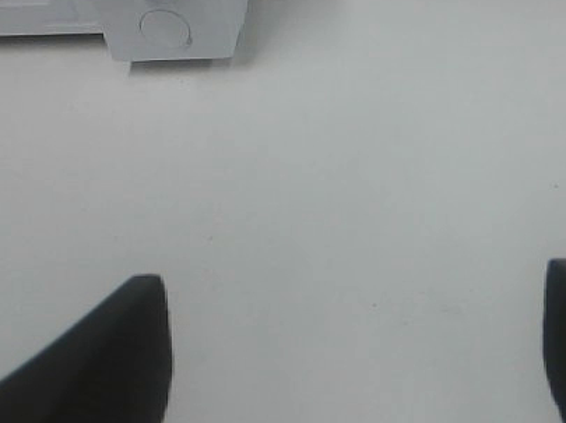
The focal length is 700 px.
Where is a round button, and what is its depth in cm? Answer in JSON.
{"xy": [165, 28], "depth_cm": 49.1}
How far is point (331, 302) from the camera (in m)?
0.376
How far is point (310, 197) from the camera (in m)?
0.426
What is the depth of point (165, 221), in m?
0.415
